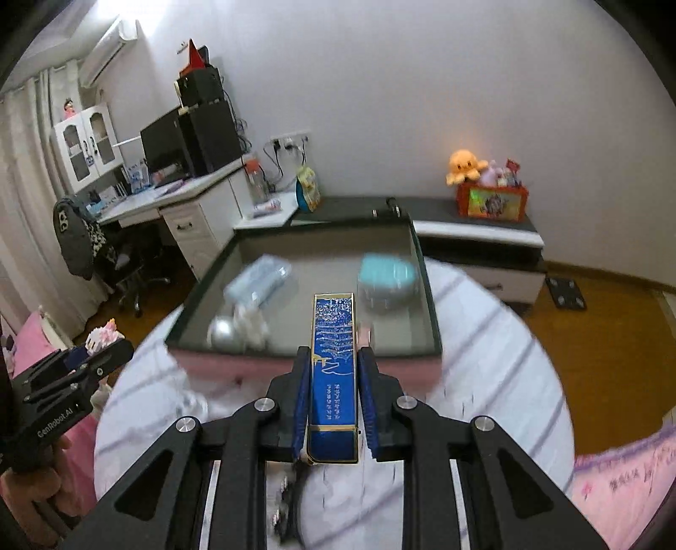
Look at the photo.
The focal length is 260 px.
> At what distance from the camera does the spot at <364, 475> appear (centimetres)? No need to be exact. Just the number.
17
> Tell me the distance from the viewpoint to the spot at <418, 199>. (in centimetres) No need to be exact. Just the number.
120
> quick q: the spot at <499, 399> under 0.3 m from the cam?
yes
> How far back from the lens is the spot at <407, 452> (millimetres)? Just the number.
61
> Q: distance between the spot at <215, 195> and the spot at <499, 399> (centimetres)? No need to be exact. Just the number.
126
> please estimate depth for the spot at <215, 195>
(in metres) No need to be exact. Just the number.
1.08
